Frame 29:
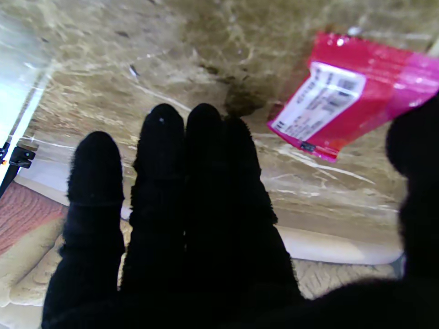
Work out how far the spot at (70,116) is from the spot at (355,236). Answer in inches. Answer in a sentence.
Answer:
The real-world distance between the spot at (70,116) and the spot at (355,236) is approximately 16.3 in.
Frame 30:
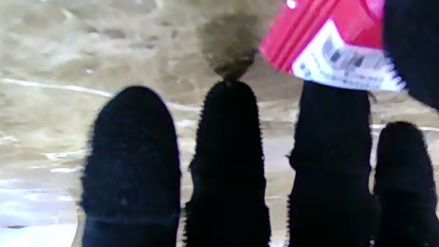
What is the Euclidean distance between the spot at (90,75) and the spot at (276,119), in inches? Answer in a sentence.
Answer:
The estimated distance from the spot at (276,119) to the spot at (90,75) is 2.8 in.
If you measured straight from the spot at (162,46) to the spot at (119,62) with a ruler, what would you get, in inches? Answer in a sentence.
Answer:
Measured point to point, the spot at (162,46) and the spot at (119,62) are 0.6 in apart.
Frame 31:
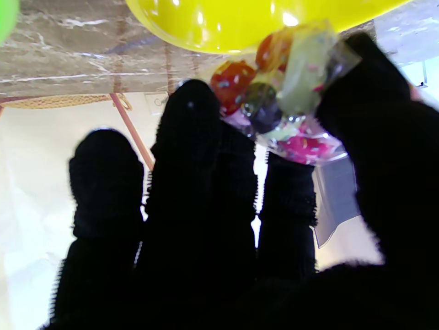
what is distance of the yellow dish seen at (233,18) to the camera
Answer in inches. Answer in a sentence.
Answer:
The depth of the yellow dish seen at (233,18) is 5.4 in.
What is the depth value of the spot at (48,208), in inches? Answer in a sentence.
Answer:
Seen from the camera, the spot at (48,208) lies at a depth of 12.8 in.
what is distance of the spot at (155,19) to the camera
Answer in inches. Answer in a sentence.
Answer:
The depth of the spot at (155,19) is 4.1 in.
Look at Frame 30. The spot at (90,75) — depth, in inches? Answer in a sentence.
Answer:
Measured from the camera, the spot at (90,75) is 5.1 in away.
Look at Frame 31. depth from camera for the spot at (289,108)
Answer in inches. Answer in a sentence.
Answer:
Looking through the camera, the spot at (289,108) is about 3.2 in away.
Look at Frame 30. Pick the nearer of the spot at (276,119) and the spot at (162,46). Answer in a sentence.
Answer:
Looking at the spot at (276,119) and the spot at (162,46), what sits nearer the lens is the spot at (162,46).
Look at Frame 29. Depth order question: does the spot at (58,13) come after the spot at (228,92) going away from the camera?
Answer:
No.
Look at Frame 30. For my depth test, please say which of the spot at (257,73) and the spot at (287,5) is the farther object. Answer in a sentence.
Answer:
As for the spot at (257,73) and the spot at (287,5), the farther away is the spot at (257,73).
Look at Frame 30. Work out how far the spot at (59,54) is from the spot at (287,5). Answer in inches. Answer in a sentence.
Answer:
The distance from the spot at (59,54) to the spot at (287,5) is 2.3 in.
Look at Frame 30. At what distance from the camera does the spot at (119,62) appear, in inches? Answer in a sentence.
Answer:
The camera is separated from the spot at (119,62) by 4.8 in.
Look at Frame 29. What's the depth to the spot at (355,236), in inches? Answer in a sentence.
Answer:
Measured from the camera, the spot at (355,236) is 15.8 in away.
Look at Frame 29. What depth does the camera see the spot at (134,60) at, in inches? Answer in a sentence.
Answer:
The depth of the spot at (134,60) is 4.0 in.
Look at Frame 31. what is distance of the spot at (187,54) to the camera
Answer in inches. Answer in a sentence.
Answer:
The distance from the camera to the spot at (187,54) is 10.9 in.
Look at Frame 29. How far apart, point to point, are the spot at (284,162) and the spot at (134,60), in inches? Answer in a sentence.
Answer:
The distance of the spot at (284,162) from the spot at (134,60) is about 5.1 in.
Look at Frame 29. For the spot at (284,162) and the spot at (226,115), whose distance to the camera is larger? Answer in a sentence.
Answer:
Of the spot at (284,162) and the spot at (226,115), the one sitting further away is the spot at (284,162).
